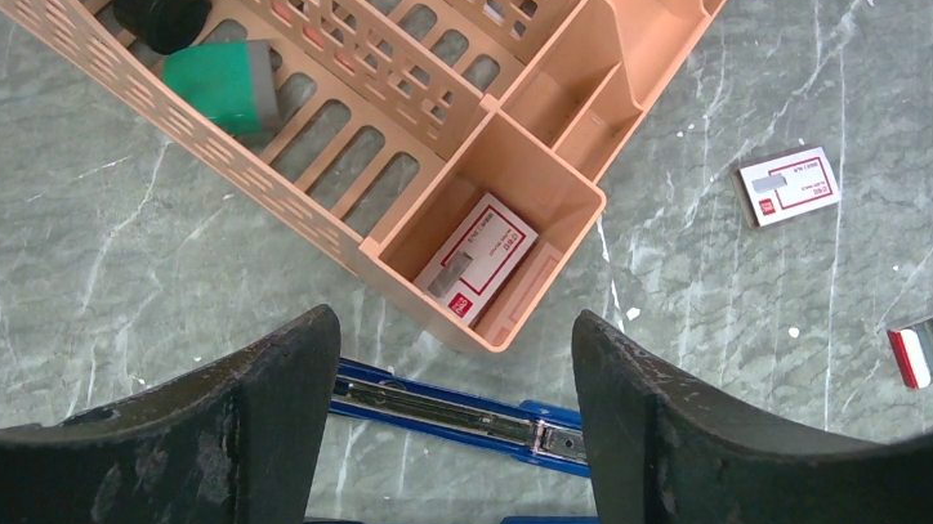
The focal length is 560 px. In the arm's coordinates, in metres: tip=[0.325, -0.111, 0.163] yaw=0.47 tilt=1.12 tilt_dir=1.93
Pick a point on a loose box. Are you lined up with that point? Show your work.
Loose box: pixel (788, 184)
Going straight down, the gripper lands at: (402, 345)
Gap right in the picture ≈ 0.242 m
Gap up in the picture ≈ 0.108 m
Picture right, in the arm's axes = (cos(yaw), sin(yaw)) = (cos(0.47), sin(0.47)) = (0.892, 0.453)
Picture up, in the arm's axes = (-sin(yaw), cos(yaw)) = (-0.453, 0.892)
Move = gap right × picture right + gap up × picture up = 0.242 × (0.892, 0.453) + 0.108 × (-0.453, 0.892) = (0.167, 0.206) m
Goal = tip + move = (0.325, -0.111) + (0.167, 0.206) = (0.492, 0.095) m
Length of the move = √(0.167² + 0.206²) = 0.265 m
Lined up (within 0.02 m)? 0.265 ≥ 0.02, so no
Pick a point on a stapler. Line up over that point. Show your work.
Stapler: pixel (447, 408)
Going straight down, the gripper lands at: (402, 345)
Gap right in the picture ≈ 0.024 m
Gap up in the picture ≈ -0.031 m
Picture right, in the arm's axes = (cos(yaw), sin(yaw)) = (cos(0.47), sin(0.47)) = (0.892, 0.453)
Picture up, in the arm's axes = (-sin(yaw), cos(yaw)) = (-0.453, 0.892)
Move = gap right × picture right + gap up × picture up = 0.024 × (0.892, 0.453) + (-0.031) × (-0.453, 0.892) = (0.035, -0.017) m
Goal = tip + move = (0.325, -0.111) + (0.035, -0.017) = (0.360, -0.128) m
Length of the move = √(0.035² + (-0.017)²) = 0.039 m
Lined up already (within 0.02 m)? 0.039 ≥ 0.02, so no
